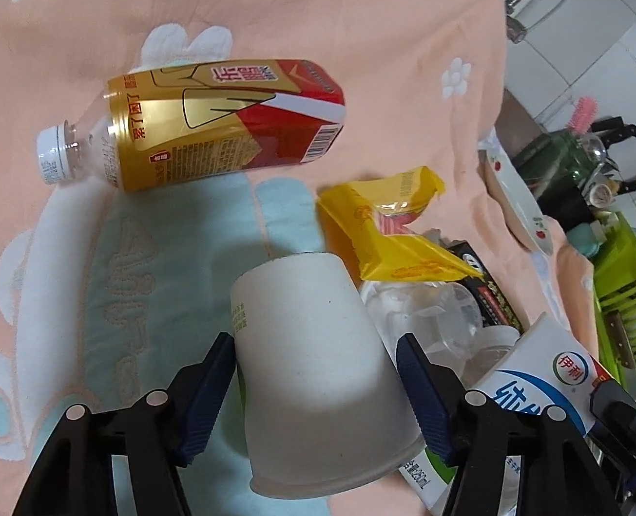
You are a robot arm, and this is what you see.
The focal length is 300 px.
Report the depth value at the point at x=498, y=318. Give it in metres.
about 0.206 m
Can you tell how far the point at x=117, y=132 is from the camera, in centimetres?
about 10.1 cm
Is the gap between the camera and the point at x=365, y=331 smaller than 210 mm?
yes
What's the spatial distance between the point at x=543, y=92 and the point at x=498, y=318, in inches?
about 17.8 in
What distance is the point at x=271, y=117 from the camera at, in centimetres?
about 14.4 cm
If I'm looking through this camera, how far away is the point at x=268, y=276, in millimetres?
about 108 mm
